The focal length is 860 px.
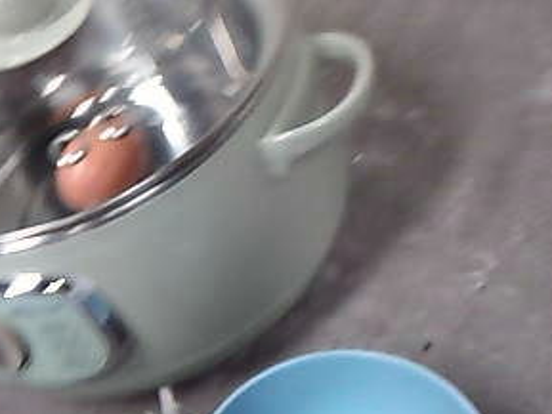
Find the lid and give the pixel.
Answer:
(67, 65)

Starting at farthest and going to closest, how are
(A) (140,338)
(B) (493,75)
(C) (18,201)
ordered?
(B) (493,75), (C) (18,201), (A) (140,338)

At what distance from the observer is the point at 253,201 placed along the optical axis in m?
0.376

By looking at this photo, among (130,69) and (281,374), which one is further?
(130,69)

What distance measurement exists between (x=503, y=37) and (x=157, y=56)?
0.214 m

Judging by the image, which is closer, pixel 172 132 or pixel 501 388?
pixel 501 388

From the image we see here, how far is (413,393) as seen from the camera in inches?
13.94

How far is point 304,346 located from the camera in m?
0.438

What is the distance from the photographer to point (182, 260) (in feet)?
1.195

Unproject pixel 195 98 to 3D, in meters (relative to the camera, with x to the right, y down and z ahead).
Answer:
(-0.047, -0.064, 0.508)

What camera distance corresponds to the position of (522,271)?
438 millimetres

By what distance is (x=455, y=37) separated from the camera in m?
0.573

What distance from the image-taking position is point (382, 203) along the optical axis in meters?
0.492

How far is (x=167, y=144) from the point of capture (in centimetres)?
52.1

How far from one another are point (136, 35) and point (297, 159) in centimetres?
17.0

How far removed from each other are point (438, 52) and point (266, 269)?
0.234m

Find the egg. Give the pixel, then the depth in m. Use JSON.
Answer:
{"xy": [100, 159], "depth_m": 0.453}

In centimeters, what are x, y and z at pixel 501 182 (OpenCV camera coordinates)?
(11.9, -1.2, 48.1)

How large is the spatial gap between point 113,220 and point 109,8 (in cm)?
19.5
